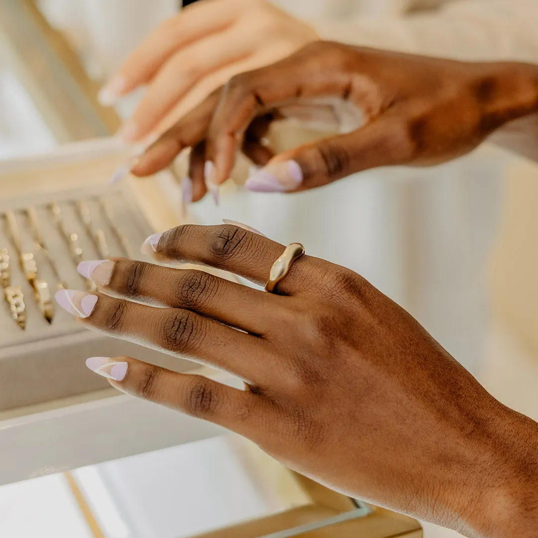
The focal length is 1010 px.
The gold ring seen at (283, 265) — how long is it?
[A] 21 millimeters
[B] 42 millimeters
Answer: A
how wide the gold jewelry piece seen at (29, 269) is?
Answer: 6 millimeters
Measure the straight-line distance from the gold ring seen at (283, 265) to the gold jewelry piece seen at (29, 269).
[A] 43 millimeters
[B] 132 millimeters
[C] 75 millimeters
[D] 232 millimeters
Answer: B
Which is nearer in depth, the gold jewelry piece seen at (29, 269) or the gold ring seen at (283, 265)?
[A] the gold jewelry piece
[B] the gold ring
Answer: B
